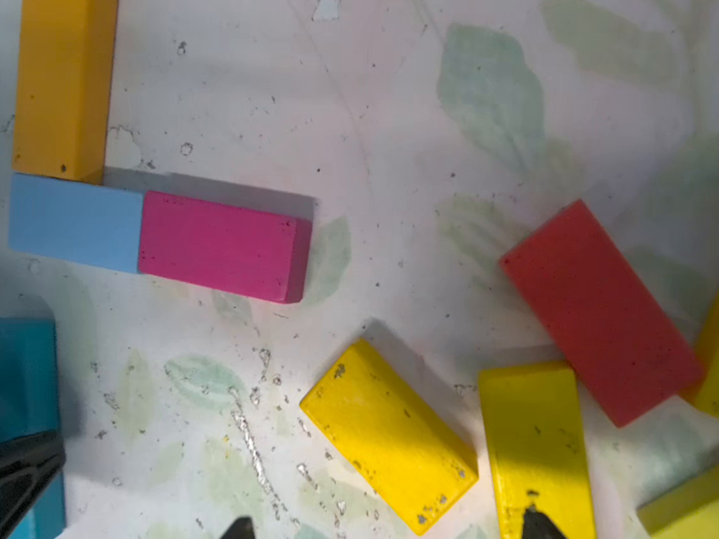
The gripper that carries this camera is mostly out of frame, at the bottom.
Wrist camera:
Distance from the fingertips to the long yellow block located at (532, 440): 2.5 inches.
